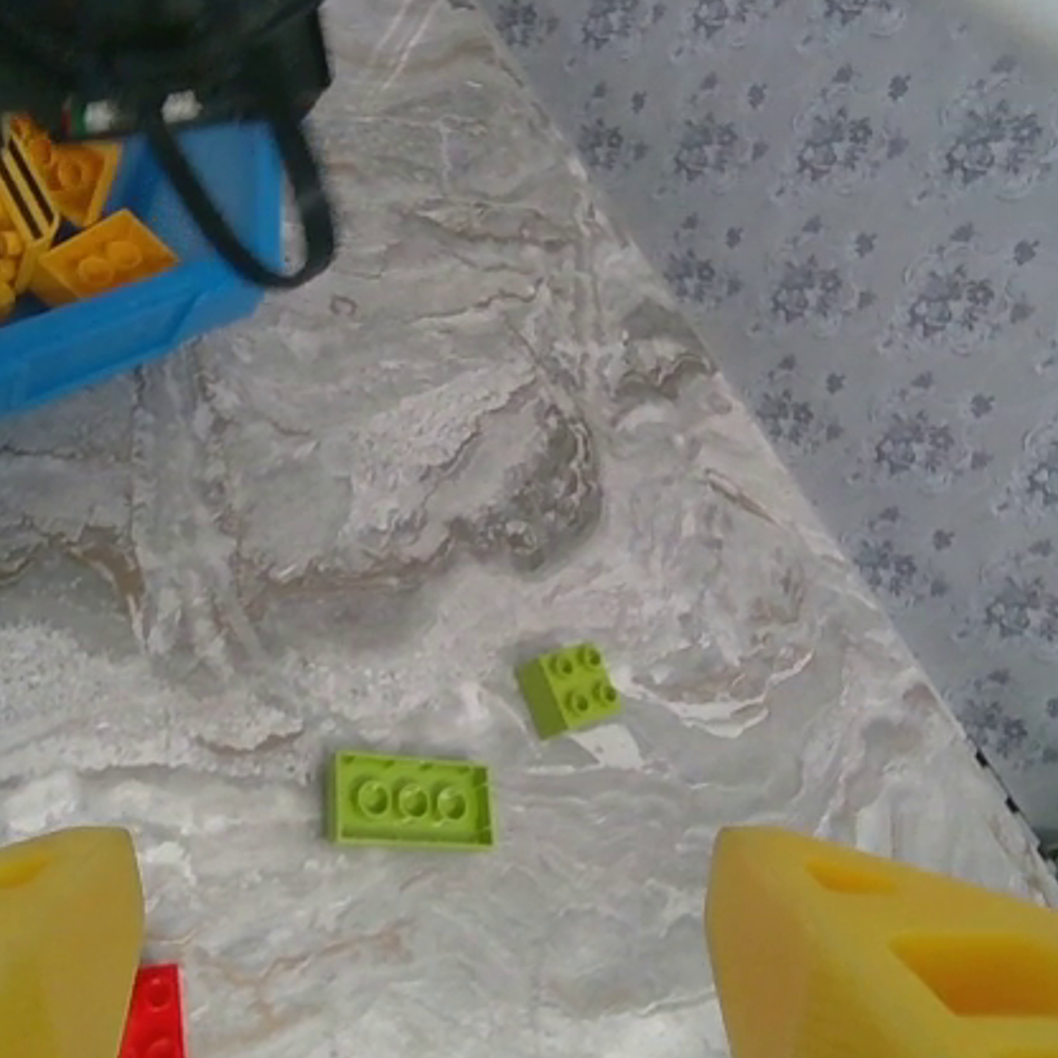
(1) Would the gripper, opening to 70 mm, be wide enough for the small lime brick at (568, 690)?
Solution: yep
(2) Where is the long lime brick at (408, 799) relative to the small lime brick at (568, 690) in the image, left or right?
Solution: left
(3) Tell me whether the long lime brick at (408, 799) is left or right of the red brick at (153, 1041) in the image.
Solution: right
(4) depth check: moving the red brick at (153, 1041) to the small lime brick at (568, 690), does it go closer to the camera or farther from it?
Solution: farther
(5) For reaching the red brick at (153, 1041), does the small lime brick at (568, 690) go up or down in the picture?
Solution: down
